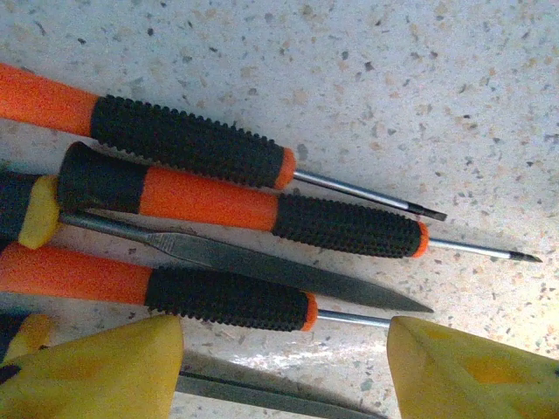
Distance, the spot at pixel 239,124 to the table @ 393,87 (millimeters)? About 45 mm apart.
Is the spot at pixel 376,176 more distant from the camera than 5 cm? yep
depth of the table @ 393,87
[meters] Looks like 0.096 m.
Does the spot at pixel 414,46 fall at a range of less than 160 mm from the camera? yep
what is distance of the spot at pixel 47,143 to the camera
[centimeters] It's 8.0 cm away.
